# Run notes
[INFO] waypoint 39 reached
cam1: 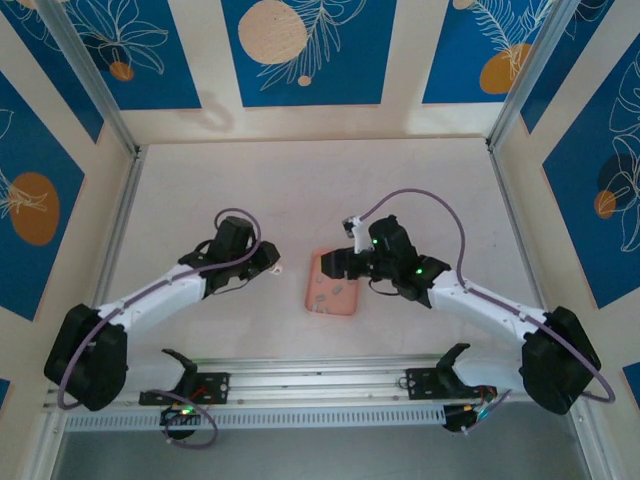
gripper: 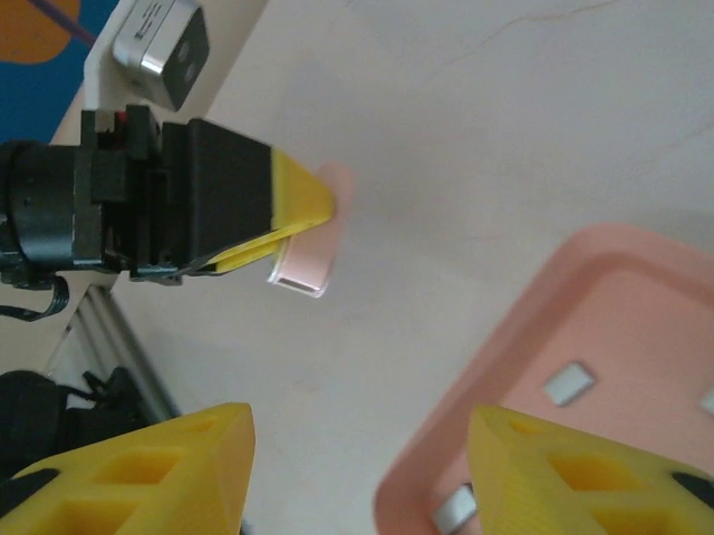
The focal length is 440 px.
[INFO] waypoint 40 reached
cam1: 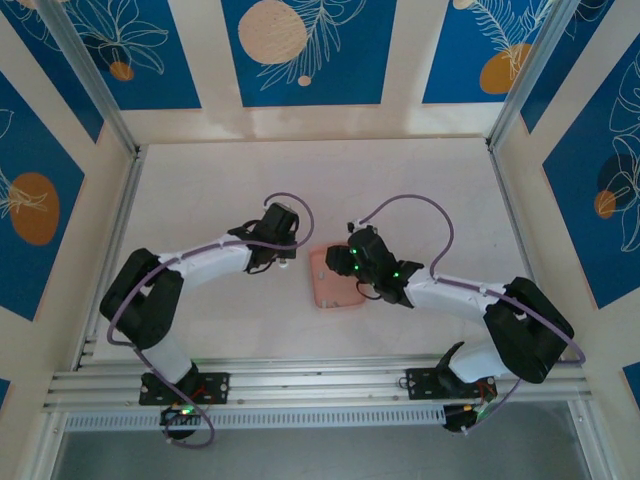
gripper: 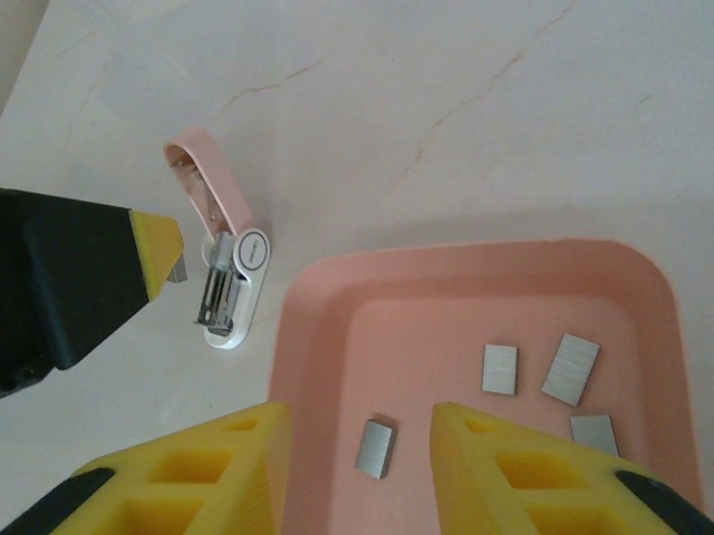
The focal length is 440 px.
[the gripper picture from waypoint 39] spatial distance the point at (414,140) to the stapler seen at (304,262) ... 176 mm
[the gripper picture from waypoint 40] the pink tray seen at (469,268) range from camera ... 156 mm
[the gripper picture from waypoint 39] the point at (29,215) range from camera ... 171 mm
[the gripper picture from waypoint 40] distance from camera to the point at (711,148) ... 158 mm
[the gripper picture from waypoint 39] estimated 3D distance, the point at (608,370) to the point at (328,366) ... 177 mm
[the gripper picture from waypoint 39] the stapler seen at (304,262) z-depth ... 202 mm
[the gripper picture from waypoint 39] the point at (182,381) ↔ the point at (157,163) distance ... 299 mm
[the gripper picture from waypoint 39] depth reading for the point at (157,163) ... 178 mm
